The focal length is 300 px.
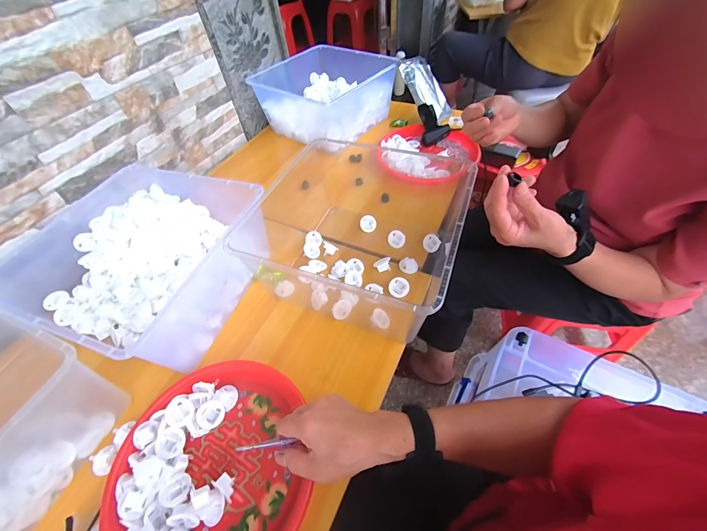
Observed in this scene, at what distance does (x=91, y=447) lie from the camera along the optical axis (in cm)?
38.4

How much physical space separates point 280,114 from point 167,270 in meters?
0.511

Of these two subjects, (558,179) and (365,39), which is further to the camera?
(365,39)

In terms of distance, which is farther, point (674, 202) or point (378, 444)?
point (674, 202)

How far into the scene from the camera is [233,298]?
0.500 m

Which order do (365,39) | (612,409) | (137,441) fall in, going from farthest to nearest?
(365,39), (137,441), (612,409)

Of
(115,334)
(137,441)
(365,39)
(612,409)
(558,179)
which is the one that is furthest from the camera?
(365,39)

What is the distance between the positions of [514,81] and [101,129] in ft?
4.742

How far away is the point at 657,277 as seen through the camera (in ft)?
1.399

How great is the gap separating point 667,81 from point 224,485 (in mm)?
724

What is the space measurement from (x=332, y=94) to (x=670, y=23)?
0.732 m

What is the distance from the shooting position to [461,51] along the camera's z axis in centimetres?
132.4

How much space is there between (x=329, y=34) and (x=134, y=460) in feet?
7.802

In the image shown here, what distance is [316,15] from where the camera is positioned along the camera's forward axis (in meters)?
2.106

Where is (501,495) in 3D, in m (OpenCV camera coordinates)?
(0.165, 0.257, 0.333)

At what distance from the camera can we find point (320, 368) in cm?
43.7

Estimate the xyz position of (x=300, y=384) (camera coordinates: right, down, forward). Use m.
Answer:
(-0.075, 0.169, 0.422)

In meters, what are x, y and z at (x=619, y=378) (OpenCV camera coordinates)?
(0.568, 0.241, 0.635)

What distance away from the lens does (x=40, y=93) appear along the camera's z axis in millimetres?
475

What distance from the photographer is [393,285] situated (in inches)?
19.40

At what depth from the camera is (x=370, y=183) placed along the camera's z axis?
2.214 ft

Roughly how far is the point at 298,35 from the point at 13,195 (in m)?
2.103
